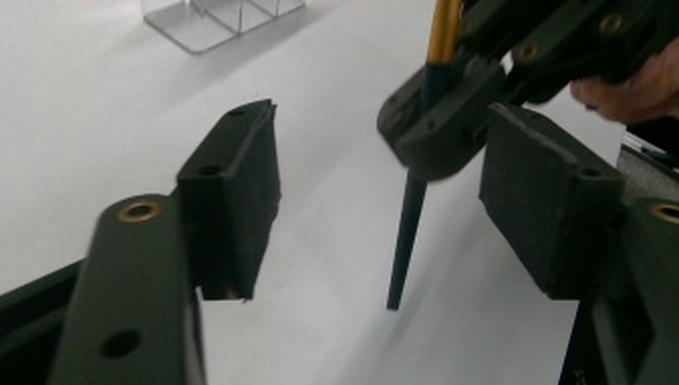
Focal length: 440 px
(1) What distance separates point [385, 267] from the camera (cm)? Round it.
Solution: 24 centimeters
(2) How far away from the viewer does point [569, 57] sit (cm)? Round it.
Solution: 14 centimeters
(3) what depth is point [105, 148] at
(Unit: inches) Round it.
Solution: 10 inches
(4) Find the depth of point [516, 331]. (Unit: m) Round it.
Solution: 0.23 meters
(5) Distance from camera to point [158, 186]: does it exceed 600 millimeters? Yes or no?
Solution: no
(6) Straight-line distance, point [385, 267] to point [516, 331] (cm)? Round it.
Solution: 8 centimeters
